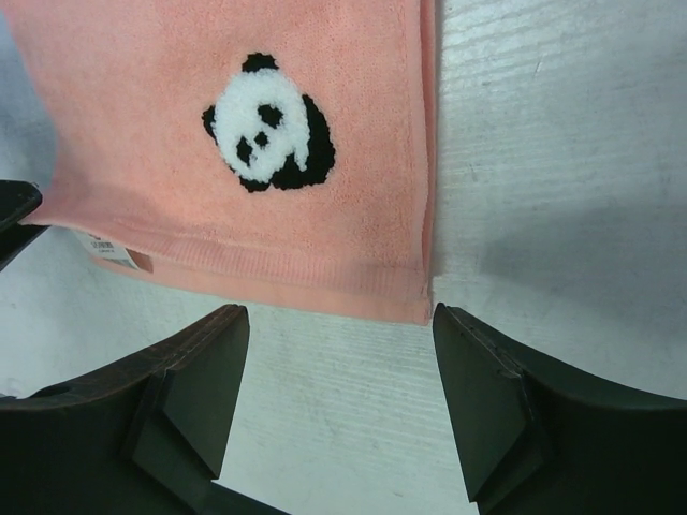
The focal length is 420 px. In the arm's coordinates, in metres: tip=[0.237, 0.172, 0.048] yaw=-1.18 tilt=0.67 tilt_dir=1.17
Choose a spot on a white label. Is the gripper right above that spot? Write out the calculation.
White label: at (99, 247)
Going straight down, the gripper lands at: (385, 262)
Gap right in the picture ≈ -0.191 m
Gap up in the picture ≈ -0.027 m, ignoring height (the point only appears above the landing spot because of the viewpoint)
Picture right, in the arm's axes = (cos(yaw), sin(yaw)) = (cos(-1.18), sin(-1.18)) = (0.381, -0.925)
Picture up, in the arm's axes = (-sin(yaw), cos(yaw)) = (0.925, 0.381)
Move = gap right · picture right + gap up · picture up = -0.191 · (0.381, -0.925) + (-0.027) · (0.925, 0.381) = (-0.098, 0.166) m
Target = tip + move = (0.237, 0.172) + (-0.098, 0.166) = (0.139, 0.338) m
Distance to move = √((-0.098)² + 0.166²) = 0.193 m
Lined up (within 0.02 m)? 0.193 ≥ 0.02, so no
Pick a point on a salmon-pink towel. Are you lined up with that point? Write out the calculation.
Salmon-pink towel: at (247, 140)
Going straight down, the gripper lands at: (385, 262)
Gap right in the picture ≈ -0.068 m
Gap up in the picture ≈ 0.047 m
Picture right, in the arm's axes = (cos(yaw), sin(yaw)) = (cos(-1.18), sin(-1.18)) = (0.381, -0.925)
Picture up, in the arm's axes = (-sin(yaw), cos(yaw)) = (0.925, 0.381)
Move = gap right · picture right + gap up · picture up = -0.068 · (0.381, -0.925) + 0.047 · (0.925, 0.381) = (0.018, 0.081) m
Target = tip + move = (0.237, 0.172) + (0.018, 0.081) = (0.255, 0.253) m
Distance to move = √(0.018² + 0.081²) = 0.083 m
Lined up (within 0.02 m)? 0.083 ≥ 0.02, so no
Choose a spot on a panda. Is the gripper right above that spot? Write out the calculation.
Panda: at (268, 129)
Going straight down, the gripper lands at: (385, 262)
Gap right in the picture ≈ -0.056 m
Gap up in the picture ≈ 0.053 m
Picture right, in the arm's axes = (cos(yaw), sin(yaw)) = (cos(-1.18), sin(-1.18)) = (0.381, -0.925)
Picture up, in the arm's axes = (-sin(yaw), cos(yaw)) = (0.925, 0.381)
Move = gap right · picture right + gap up · picture up = -0.056 · (0.381, -0.925) + 0.053 · (0.925, 0.381) = (0.028, 0.072) m
Target = tip + move = (0.237, 0.172) + (0.028, 0.072) = (0.265, 0.244) m
Distance to move = √(0.028² + 0.072²) = 0.077 m
Lined up (within 0.02 m)? 0.077 ≥ 0.02, so no
